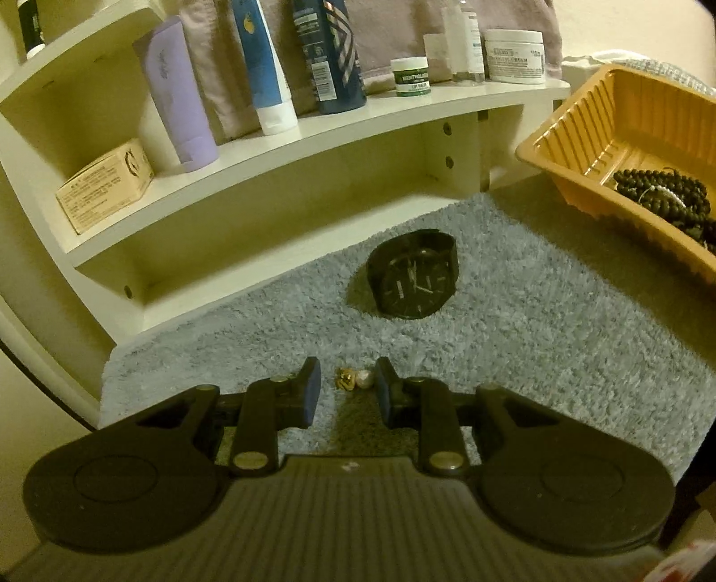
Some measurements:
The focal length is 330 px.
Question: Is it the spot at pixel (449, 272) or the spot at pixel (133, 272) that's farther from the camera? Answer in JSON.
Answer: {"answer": "spot at pixel (133, 272)"}

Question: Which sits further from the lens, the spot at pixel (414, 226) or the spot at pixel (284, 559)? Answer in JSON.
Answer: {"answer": "spot at pixel (414, 226)"}

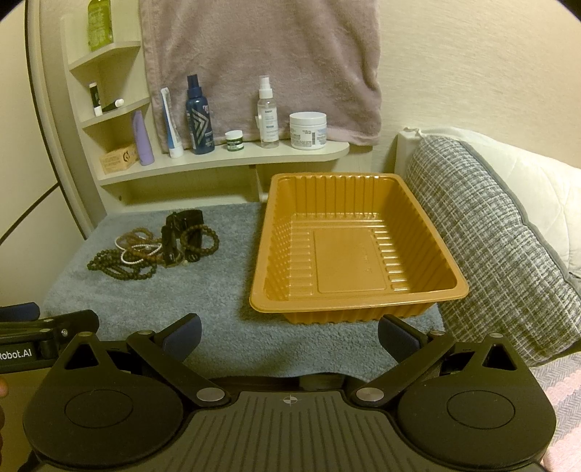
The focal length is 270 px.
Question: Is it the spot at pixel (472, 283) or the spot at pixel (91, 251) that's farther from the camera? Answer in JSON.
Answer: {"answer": "spot at pixel (91, 251)"}

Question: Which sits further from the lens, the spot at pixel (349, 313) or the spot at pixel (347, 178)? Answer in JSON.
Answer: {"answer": "spot at pixel (347, 178)"}

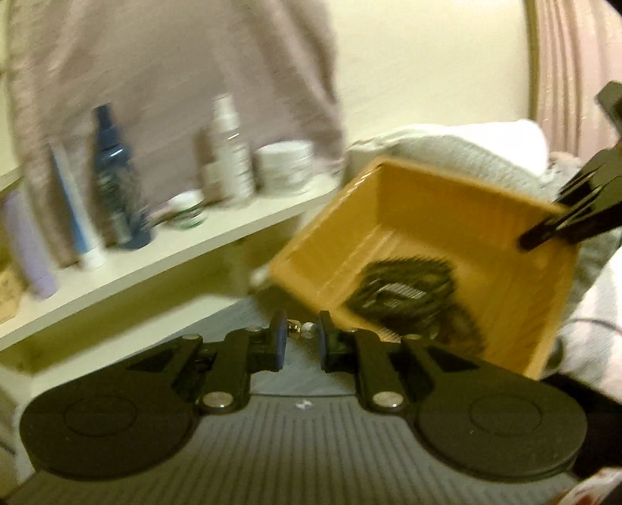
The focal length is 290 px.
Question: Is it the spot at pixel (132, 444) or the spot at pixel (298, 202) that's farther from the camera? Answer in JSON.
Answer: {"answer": "spot at pixel (298, 202)"}

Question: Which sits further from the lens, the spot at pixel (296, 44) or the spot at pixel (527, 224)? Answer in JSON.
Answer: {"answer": "spot at pixel (296, 44)"}

